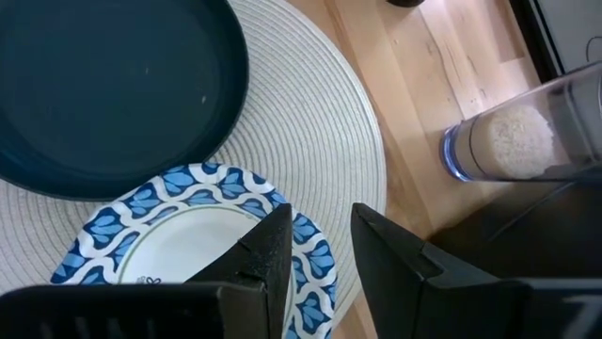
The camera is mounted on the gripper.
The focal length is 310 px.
(1) What side-to-side motion aligns the claw with the blue-and-white patterned bowl @ (193, 186)? Give it in meters. Tell me briefly.
Solution: Best guess: 0.085 m left.
(2) how far ahead of the gripper tips is the blue-and-white patterned bowl @ (193, 186) along its axis
Give it in meters. Answer in a sentence.
Solution: I'd say 0.094 m.
